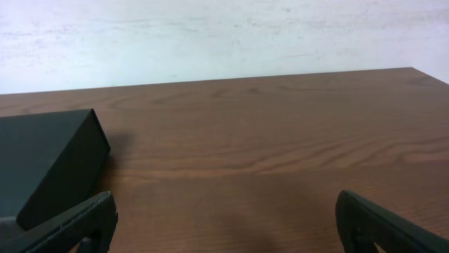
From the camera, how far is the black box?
About 246 mm
